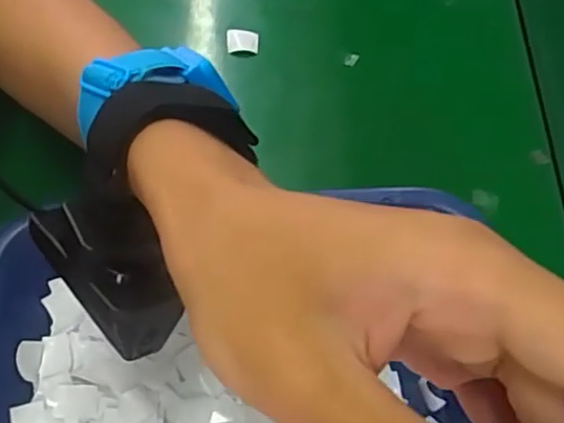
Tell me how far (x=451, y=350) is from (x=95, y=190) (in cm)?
13.3

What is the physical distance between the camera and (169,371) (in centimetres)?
31.2

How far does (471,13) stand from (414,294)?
0.325 meters

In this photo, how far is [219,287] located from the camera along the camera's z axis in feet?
0.522

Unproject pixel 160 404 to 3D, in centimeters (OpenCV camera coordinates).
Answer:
(-5.8, 9.3, 30.5)

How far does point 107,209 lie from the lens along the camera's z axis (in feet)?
0.725

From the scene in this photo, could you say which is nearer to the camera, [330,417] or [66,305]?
[330,417]

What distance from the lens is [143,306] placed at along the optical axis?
0.745ft

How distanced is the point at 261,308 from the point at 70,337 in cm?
19.5

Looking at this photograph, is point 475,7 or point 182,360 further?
point 475,7

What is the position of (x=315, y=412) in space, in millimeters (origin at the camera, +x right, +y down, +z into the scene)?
(7, 45, 144)

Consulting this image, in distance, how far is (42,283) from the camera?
0.323m

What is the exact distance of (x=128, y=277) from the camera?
0.226 m

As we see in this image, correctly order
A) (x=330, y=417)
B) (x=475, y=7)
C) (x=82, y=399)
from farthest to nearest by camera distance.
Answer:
(x=475, y=7)
(x=82, y=399)
(x=330, y=417)

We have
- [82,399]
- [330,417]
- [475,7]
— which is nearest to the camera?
[330,417]

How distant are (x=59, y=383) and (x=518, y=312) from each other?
23.8 cm

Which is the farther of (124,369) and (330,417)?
(124,369)

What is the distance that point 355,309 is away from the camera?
145 millimetres

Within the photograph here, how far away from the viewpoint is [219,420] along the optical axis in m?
0.302

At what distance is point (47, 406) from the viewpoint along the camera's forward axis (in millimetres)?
296

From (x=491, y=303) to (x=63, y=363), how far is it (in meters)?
0.238

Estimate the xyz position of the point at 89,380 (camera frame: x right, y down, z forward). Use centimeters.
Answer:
(-9.2, 8.1, 30.4)
